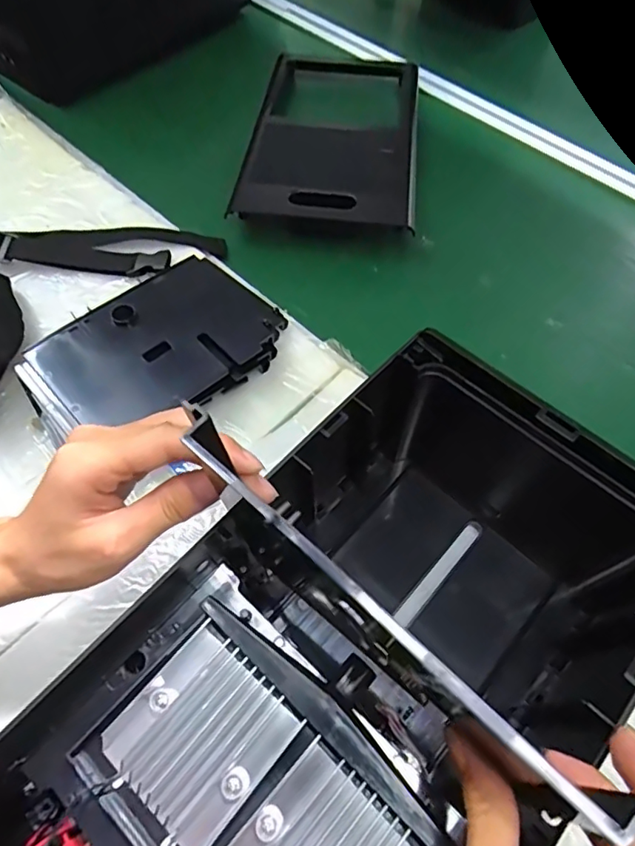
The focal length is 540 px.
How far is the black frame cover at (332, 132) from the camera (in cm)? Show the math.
Opposite edges: (230, 198), (415, 198)
Real span ≈ 21.7 cm
Span in the image = 415 − 230 = 185 px
Depth = focal length × real span / span in the image = 540 × 21.7 / 185 = 63.3 cm
